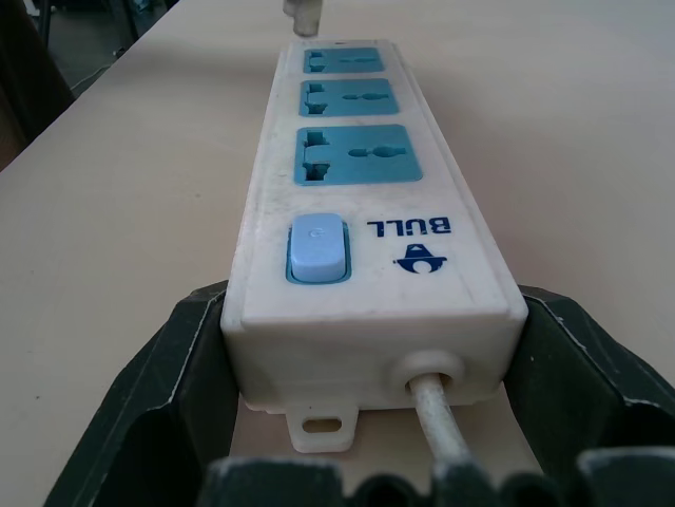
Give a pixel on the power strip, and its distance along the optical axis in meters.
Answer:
(364, 243), 0.085 meters

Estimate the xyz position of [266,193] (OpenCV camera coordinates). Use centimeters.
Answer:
(-1.6, -1.4, 10.0)

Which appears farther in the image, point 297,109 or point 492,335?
point 297,109

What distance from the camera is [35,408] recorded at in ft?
0.323

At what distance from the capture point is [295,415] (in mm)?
88

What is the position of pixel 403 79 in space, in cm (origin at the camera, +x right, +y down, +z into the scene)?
(2.7, -6.5, 15.6)

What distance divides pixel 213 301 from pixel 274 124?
73 millimetres

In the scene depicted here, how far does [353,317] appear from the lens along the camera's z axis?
0.072m

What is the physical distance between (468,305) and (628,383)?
0.025m

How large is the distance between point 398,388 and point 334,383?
12 millimetres

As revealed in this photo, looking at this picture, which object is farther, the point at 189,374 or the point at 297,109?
the point at 297,109

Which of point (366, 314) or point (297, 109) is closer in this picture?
point (366, 314)

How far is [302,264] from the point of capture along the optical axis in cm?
7.7

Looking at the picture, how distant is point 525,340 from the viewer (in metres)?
0.076

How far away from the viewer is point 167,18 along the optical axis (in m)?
0.357

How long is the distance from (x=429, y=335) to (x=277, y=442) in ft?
0.167

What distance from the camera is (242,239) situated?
8.9cm

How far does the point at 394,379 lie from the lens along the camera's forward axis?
0.080 m
